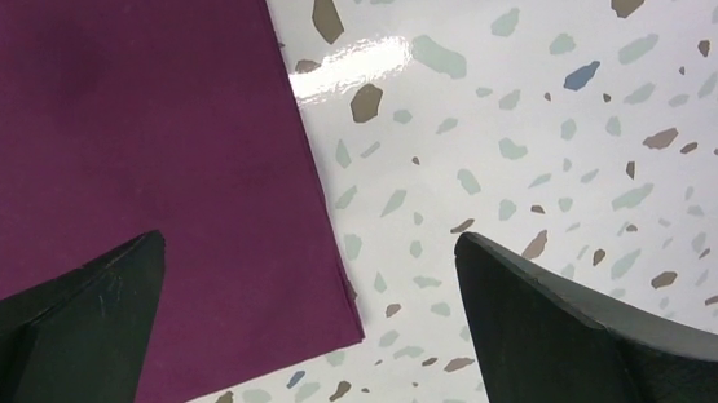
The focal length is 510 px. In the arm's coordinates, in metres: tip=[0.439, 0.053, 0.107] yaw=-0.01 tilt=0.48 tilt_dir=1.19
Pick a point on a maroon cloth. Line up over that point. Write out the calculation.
Maroon cloth: at (92, 97)
Going straight down, the gripper lands at: (274, 140)
Error right in the picture ≈ -0.074 m
Error up in the picture ≈ 0.024 m
Picture right, in the arm's axes = (cos(yaw), sin(yaw)) = (cos(-0.01), sin(-0.01)) = (1.000, -0.010)
Picture up, in the arm's axes = (-sin(yaw), cos(yaw)) = (0.010, 1.000)
Move = error right * picture right + error up * picture up = -0.074 * (1.000, -0.010) + 0.024 * (0.010, 1.000) = (-0.074, 0.025) m
Goal = tip + move = (0.439, 0.053) + (-0.074, 0.025) = (0.365, 0.078) m
Distance to move = sqrt((-0.074)^2 + 0.025^2) = 0.078 m
Lined up before moving (within 0.02 m)? 0.078 >= 0.02, so no
